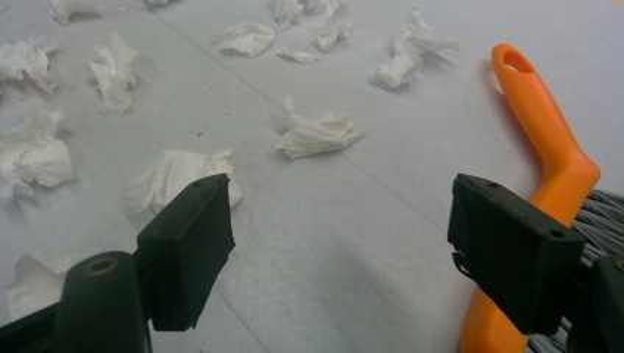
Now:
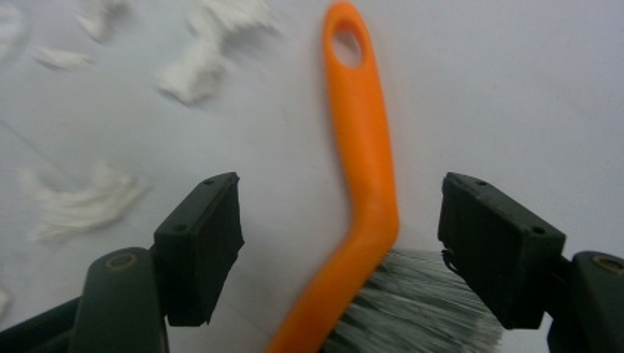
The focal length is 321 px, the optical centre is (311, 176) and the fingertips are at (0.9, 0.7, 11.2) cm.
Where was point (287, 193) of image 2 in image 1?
[479, 155]
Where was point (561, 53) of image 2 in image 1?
out of view
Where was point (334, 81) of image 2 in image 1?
[509, 84]
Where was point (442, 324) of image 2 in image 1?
out of view
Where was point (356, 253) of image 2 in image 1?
[564, 189]
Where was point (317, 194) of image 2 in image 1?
[503, 158]
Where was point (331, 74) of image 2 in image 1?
[506, 79]
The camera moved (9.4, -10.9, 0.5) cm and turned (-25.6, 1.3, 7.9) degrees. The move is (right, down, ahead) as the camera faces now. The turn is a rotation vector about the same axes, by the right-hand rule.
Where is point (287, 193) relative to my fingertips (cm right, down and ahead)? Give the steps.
Same point in image 1: (479, 155)
Lens distortion: small
Corrected for the turn = (479, 155) rotated by (25.6, -1.3, -7.9) degrees = (480, -31)
Parallax in y = -31 - 193 = -224 px
Pixels from centre = -31 - 176 = -207 px
Depth = (focal length · move down - pixels from centre · move ahead) / parallax = (321 · (-10.9) - (-207) · 0.5) / (-224) = (-3498.9 - (-103.5)) / (-224) = -3395.4 / (-224) = 15.2 cm
Right of the camera = (x - centre x) · depth / focal length = (287 - 311) · 15.2 / 321 = -1.1 cm
Down from the camera = (y - centre y) · depth / focal length = (193 - 176) · 15.2 / 321 = 0.8 cm
From the fingertips = (right, down, depth) - fingertips = (-1.1, 0.8, 15.2) - (0.9, 0.7, 11.2) = (-2.0, 0.1, 4.0) cm
If I closed now, would that point be between the fingertips? no
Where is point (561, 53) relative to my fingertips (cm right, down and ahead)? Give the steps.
Same point in image 1: out of view, so can't triangulate
Estimated depth ≈ 16.3 cm
Right of the camera = (x - centre x) · depth / focal length = (561 - 311) · 16.3 / 321 = 12.7 cm
Down from the camera = (y - centre y) · depth / focal length = (53 - 176) · 16.3 / 321 = -6.2 cm
From the fingertips = (right, down, depth) - fingertips = (12.7, -6.2, 16.3) - (0.9, 0.7, 11.2) = (11.8, -6.9, 5.1) cm
If I closed now, would that point be between the fingertips? no
